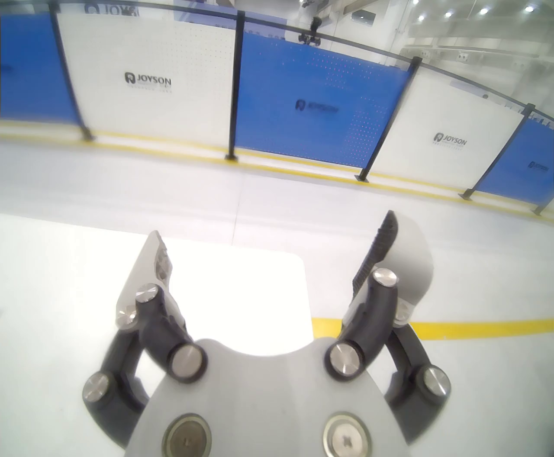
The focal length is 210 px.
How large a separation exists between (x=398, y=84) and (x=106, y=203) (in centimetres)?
253.2

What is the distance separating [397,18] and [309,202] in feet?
5.339

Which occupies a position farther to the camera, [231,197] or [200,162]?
[200,162]

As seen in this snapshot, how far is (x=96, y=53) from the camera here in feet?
5.174

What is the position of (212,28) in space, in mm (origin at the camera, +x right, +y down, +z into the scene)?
(-445, -1466, 1505)

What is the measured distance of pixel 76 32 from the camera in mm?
1472

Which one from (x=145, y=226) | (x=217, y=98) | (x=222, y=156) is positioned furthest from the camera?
(x=222, y=156)

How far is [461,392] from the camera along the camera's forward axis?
90.9cm

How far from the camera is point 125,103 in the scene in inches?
72.55

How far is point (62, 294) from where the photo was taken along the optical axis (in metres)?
0.342

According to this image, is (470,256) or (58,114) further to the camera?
(58,114)

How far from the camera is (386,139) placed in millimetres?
2070

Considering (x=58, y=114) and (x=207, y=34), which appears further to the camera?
(x=58, y=114)

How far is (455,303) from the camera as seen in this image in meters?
1.257

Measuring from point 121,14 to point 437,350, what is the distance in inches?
119.73

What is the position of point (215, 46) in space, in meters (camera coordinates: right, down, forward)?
(-0.441, -1.374, 1.577)

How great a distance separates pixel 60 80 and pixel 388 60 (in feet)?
9.423

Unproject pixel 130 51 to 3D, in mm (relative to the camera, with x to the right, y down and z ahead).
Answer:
(-1141, -1373, 1579)

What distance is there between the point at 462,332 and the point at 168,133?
2777 mm

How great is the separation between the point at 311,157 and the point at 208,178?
1077 millimetres

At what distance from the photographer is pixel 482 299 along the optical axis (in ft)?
4.275

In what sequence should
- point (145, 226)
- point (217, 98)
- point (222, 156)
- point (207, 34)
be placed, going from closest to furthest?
point (145, 226)
point (207, 34)
point (217, 98)
point (222, 156)

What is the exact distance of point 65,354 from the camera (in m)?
0.279
